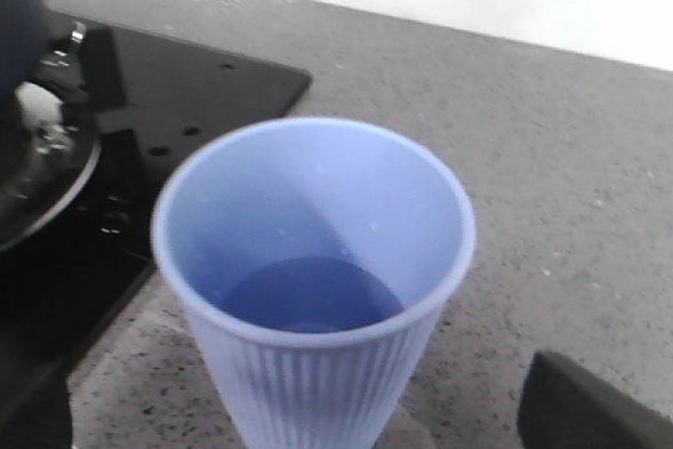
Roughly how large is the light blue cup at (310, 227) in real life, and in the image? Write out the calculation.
True size ≈ 9.4 cm
Endpoints: (262, 124), (395, 406)
Apparent size = √((395 − 262)² + (406 − 124)²) = 312 px
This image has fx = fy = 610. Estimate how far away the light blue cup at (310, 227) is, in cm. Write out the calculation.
Distance from the camera = focal length × true size ÷ apparent size = 610 × 9.4 ÷ 312 = 18.4 cm
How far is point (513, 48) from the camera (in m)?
0.411
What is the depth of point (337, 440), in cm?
18.2
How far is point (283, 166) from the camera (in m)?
0.197
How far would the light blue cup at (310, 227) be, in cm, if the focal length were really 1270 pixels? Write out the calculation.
Distance from the camera = focal length × true size ÷ apparent size = 1270 × 9.4 ÷ 312 = 38.3 cm
